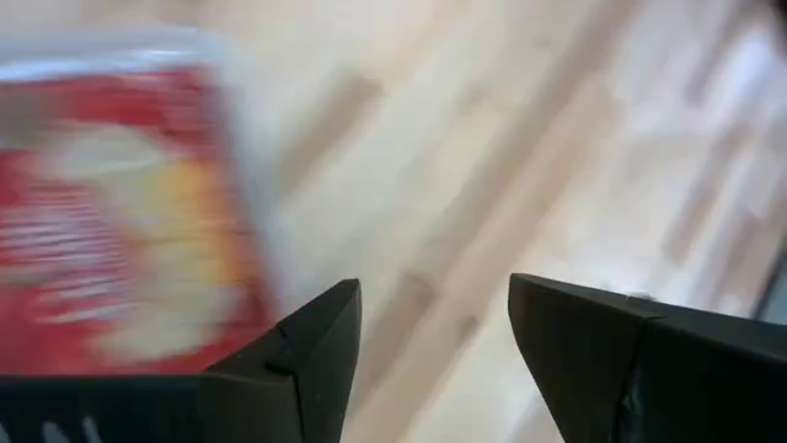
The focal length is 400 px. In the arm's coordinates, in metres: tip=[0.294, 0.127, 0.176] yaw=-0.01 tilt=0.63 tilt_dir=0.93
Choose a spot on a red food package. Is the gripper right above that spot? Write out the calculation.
Red food package: pixel (117, 202)
Spot straight below the gripper: (303, 289)
Error right in the picture ≈ -0.120 m
Error up in the picture ≈ 0.055 m
Picture right, in the arm's axes = (cos(yaw), sin(yaw)) = (cos(-0.01), sin(-0.01)) = (1.000, -0.010)
Picture up, in the arm's axes = (-sin(yaw), cos(yaw)) = (0.010, 1.000)
Move = error right * picture right + error up * picture up = -0.120 * (1.000, -0.010) + 0.055 * (0.010, 1.000) = (-0.119, 0.056) m
New position = tip + move = (0.294, 0.127) + (-0.119, 0.056) = (0.175, 0.183) m
Length of the move = sqrt((-0.119)^2 + 0.056^2) = 0.132 m
Lined up (within 0.02 m)? 0.132 >= 0.02, so no
